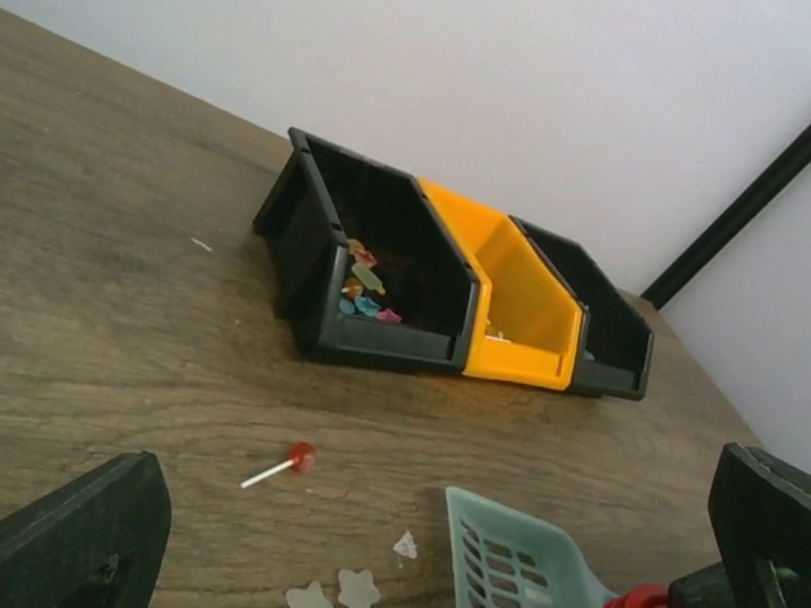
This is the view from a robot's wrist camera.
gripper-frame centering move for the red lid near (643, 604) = right: 6.5 centimeters and down: 10.3 centimeters
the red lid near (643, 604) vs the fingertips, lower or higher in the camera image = lower
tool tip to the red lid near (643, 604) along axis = 5.3 centimeters
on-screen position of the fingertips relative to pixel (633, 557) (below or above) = above
